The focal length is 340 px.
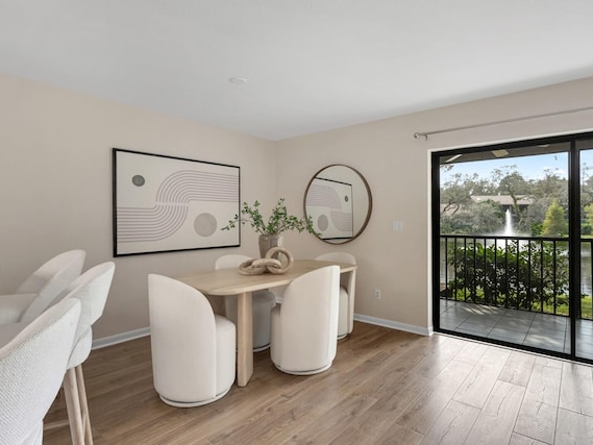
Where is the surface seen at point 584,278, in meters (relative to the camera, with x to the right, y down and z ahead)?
(2.51, 0.49, 2.95)

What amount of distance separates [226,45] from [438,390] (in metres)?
2.73

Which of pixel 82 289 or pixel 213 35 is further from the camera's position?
pixel 213 35

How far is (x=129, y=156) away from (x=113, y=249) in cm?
91

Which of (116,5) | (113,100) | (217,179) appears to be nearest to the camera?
(116,5)

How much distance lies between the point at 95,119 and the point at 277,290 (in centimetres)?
299

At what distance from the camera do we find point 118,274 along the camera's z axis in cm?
335

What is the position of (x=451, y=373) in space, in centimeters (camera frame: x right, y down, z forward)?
(120, 117, 263)

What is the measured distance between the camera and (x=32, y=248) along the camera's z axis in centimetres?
284

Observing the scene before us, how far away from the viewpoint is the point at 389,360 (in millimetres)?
2905

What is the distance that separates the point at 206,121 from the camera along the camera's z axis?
13.0ft

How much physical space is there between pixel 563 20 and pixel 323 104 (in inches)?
76.1

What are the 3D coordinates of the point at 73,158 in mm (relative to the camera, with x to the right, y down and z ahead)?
(-1960, -560, 3058)

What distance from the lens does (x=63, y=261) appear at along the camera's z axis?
233 centimetres

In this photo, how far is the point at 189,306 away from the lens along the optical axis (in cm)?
210

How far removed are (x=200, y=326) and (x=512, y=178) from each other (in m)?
3.24

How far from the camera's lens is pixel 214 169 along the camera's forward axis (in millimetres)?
4123

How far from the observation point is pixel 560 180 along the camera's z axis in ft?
10.2

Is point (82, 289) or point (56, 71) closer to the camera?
point (82, 289)

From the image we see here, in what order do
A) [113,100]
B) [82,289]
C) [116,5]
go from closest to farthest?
1. [82,289]
2. [116,5]
3. [113,100]

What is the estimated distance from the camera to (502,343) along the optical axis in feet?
10.6

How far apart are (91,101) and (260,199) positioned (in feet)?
7.35
